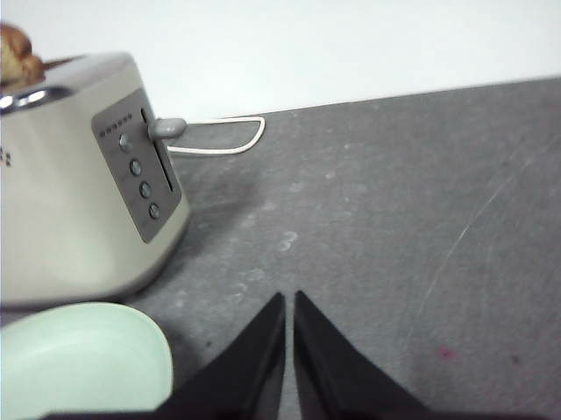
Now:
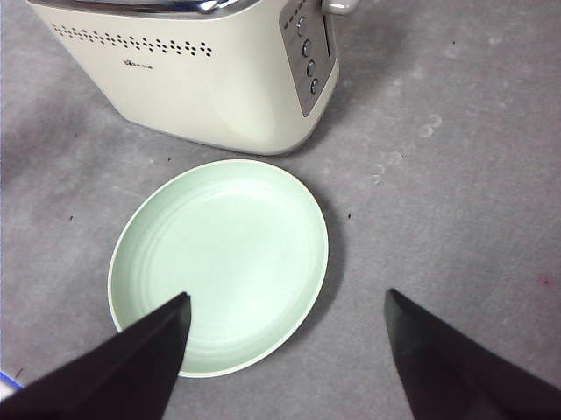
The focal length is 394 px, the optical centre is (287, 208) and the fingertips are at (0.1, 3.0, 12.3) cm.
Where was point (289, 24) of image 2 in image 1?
[107, 134]
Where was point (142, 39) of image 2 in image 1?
out of view
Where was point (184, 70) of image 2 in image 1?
out of view
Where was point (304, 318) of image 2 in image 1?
out of view
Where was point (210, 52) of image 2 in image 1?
[10, 159]
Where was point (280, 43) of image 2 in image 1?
[97, 151]
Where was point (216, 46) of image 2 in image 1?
[17, 153]
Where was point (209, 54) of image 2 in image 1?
[9, 163]
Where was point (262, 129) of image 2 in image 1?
[94, 265]
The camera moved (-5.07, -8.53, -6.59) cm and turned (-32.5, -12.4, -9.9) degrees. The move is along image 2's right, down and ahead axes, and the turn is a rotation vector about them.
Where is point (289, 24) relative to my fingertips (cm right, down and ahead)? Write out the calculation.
Match in image 1: (107, 134)
Lens distortion: small
With the camera's turn undone = (107, 134) rotated by (32.5, 12.4, 9.9) degrees = (202, -176)
Shift in y = -176 - 24 = -200 px
Pixels from centre = -176 - 208 = -384 px
Depth = (focal length * move down - pixels from centre * move ahead) / shift = (394 * (-8.53) - (-384) * (-6.59)) / (-200) = (-3360.82 - 2530.56) / (-200) = -5891.38 / (-200) = 29.5 cm
Right of the camera = (x - centre x) * depth / focal length = (289 - 287) * 29.5 / 394 = 0.1 cm
Down from the camera = (y - centre y) * depth / focal length = (24 - 208) * 29.5 / 394 = -13.8 cm
Offset = (right, down, depth) - fingertips = (0.1, -13.8, 29.5) - (0.1, 3.0, 12.3) = (0.0, -16.8, 17.2) cm
Between the fingers? no
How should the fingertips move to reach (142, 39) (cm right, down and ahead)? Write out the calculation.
Match in image 1: out of view, so can't triangulate
Depth: about 30.6 cm
Right of the camera = (x - centre x) * depth / focal length = (142 - 287) * 30.6 / 394 = -11.3 cm
Down from the camera = (y - centre y) * depth / focal length = (39 - 208) * 30.6 / 394 = -13.1 cm
Offset = (right, down, depth) - fingertips = (-11.3, -13.1, 30.6) - (0.1, 3.0, 12.3) = (-11.4, -16.1, 18.3) cm
Between the fingers? no
